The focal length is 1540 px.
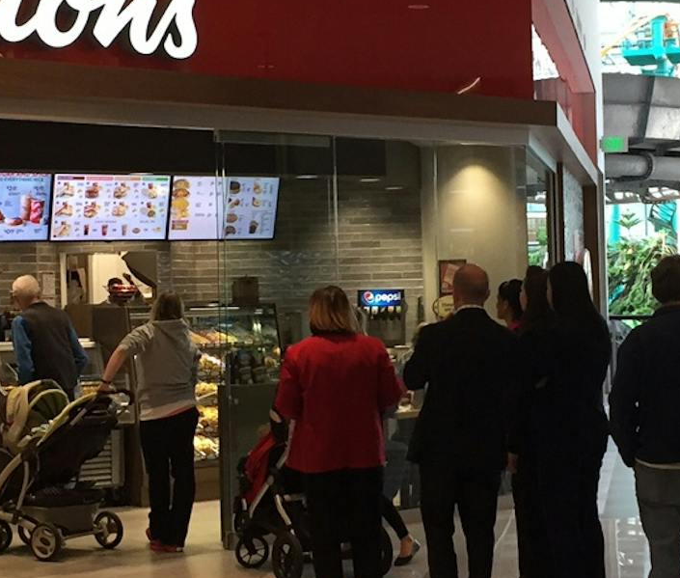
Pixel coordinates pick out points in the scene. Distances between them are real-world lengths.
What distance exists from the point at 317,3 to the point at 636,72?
58.4 feet

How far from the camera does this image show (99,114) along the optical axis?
8.41 meters

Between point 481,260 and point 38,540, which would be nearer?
point 38,540

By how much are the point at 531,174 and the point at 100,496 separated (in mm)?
4037

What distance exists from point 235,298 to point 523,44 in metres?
3.20

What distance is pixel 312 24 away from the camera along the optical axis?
379 inches

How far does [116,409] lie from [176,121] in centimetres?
174

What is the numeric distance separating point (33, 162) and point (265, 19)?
1.70 m

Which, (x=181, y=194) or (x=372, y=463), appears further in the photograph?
(x=181, y=194)

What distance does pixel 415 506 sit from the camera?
10.2 m

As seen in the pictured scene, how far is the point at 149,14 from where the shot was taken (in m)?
8.73

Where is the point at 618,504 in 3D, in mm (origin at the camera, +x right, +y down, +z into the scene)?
(1960, 1514, 10975)

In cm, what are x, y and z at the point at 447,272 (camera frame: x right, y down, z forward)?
(70, -11, 1018)

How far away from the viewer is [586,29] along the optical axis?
1746 centimetres

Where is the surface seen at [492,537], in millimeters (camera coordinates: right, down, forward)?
(621, 1016, 6349)

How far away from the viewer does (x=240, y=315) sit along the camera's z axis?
9143 mm

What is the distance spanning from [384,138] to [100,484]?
10.4 feet

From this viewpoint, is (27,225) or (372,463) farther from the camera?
(27,225)

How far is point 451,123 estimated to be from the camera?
998cm

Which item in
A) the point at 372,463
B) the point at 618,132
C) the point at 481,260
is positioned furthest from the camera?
the point at 618,132

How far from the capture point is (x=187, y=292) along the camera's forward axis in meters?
11.9

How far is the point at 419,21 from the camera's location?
10.2 m

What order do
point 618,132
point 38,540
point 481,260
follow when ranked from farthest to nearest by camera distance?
point 618,132
point 481,260
point 38,540
